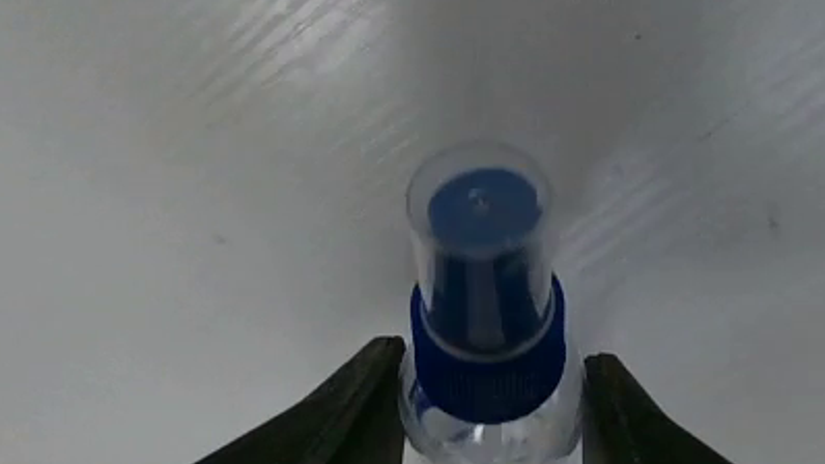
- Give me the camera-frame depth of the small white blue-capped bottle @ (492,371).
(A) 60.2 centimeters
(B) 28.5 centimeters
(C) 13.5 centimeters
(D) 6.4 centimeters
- C
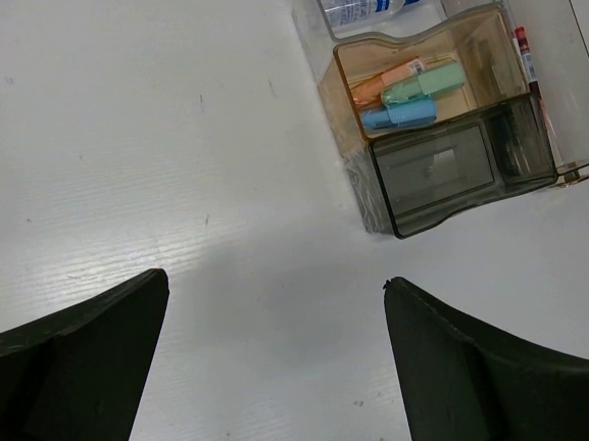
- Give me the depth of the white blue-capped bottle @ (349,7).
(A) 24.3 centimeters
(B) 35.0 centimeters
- B
